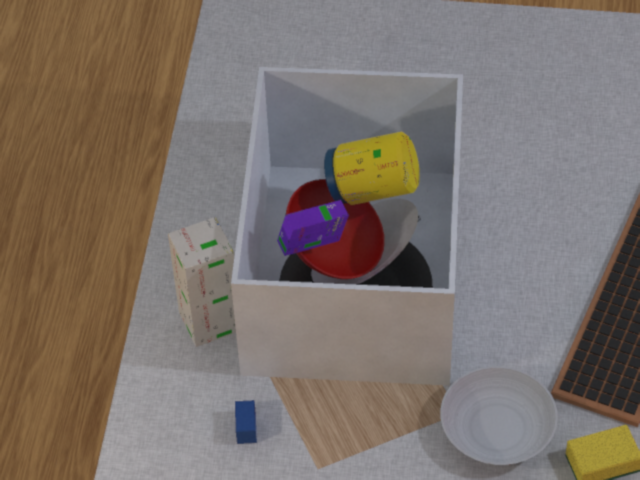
Q1. What's the z-distance of the box @ (312,227) from the camera (meters)? No need to be exact.
A1. 2.6 meters

Q2. Please estimate the real-world length of the box @ (312,227), taking its longest visible dimension. (in meters) No need to be exact.
A2. 0.1 meters

Q3. How far is the jar @ (372,169) from where the picture was taken (meters)? No need to be exact.
A3. 2.7 meters

Q4. How far off is the bowl @ (499,415) from whoever took this picture (meters)? No need to be exact.
A4. 2.6 meters

Q5. how far the jar @ (372,169) from the block @ (245,422)
(in meters) No need to be exact.
A5. 0.4 meters

